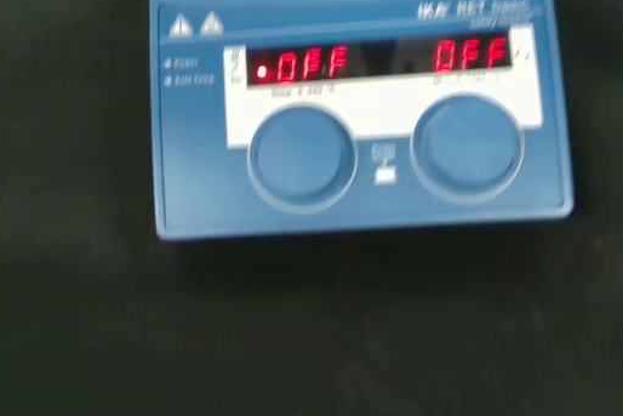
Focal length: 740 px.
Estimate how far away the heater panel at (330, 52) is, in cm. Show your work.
Real size ~ 16.1 cm
Edge pixels: (151, 63), (556, 40)
Apparent size = sqrt((556 - 151)**2 + (63 - 40)**2) = 406 px
Depth = focal length * real size / apparent size = 740 * 16.1 / 406 = 29.3 cm
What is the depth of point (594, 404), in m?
0.266
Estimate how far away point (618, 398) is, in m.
0.267
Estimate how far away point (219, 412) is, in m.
0.272
